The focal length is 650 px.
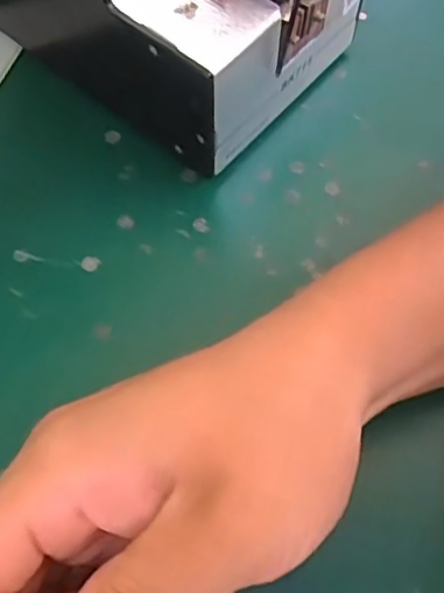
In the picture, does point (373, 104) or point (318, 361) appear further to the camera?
point (373, 104)

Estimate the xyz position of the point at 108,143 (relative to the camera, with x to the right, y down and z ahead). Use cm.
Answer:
(-5.7, -7.8, 33.0)

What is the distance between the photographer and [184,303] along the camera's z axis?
0.295 m

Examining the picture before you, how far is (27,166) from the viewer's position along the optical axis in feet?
1.084

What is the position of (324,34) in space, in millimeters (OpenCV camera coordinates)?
(51, -130, 309)

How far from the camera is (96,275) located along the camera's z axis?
30.2cm

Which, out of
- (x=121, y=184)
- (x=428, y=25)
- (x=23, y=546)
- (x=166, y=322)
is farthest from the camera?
(x=428, y=25)

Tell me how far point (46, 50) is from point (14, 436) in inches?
7.57

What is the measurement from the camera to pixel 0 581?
183 mm

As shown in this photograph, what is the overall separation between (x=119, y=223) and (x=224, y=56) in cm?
9.9

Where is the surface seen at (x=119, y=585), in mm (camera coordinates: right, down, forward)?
(-25, 72, 179)

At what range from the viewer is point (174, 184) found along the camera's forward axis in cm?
32.0

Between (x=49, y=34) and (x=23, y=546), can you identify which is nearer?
(x=23, y=546)

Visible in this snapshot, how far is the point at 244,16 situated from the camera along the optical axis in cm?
25.8

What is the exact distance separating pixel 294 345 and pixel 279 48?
5.61 inches

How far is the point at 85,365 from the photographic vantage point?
0.932ft

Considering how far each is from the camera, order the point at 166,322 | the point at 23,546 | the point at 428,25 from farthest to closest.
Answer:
the point at 428,25 > the point at 166,322 > the point at 23,546

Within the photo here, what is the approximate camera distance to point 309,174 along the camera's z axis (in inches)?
12.66

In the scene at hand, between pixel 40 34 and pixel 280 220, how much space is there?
15.7 cm

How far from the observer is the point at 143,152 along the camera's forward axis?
12.79 inches

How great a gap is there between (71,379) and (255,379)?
11.5cm

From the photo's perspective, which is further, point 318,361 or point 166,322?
point 166,322

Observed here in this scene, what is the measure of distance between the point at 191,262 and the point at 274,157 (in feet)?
0.231
